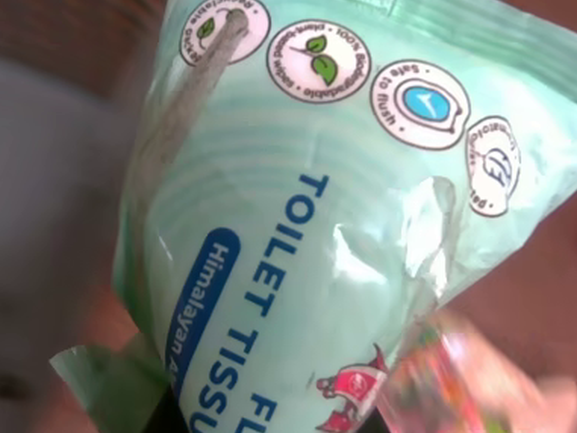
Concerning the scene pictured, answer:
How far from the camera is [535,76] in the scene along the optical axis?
9.4 centimetres

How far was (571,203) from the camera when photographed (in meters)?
0.600

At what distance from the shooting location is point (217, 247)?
0.068 m

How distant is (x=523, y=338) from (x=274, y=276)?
1.820 feet

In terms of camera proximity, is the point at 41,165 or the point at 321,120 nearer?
the point at 321,120

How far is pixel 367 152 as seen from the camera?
2.89 inches

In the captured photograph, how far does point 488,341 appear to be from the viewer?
0.533 metres

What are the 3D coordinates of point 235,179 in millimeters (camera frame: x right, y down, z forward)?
(-8, -5, 70)

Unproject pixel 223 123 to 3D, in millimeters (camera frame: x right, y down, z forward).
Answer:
(-10, -14, 73)

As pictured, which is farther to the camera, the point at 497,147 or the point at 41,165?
the point at 41,165

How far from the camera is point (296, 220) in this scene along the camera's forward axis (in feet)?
0.222

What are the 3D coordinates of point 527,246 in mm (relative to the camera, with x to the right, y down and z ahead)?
(270, 34, 573)

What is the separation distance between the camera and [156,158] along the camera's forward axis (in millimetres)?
77

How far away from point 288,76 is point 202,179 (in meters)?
0.021

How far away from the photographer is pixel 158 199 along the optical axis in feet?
0.241

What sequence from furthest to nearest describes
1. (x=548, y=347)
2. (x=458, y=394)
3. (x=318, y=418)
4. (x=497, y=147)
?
(x=548, y=347) → (x=458, y=394) → (x=497, y=147) → (x=318, y=418)

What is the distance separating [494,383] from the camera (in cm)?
48.0

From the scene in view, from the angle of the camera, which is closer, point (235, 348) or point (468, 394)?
point (235, 348)

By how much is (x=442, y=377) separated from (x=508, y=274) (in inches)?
6.40

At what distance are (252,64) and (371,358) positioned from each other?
0.047 meters

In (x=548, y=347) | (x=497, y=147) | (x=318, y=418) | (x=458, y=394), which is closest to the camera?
(x=318, y=418)

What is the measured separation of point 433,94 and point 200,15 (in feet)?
0.137
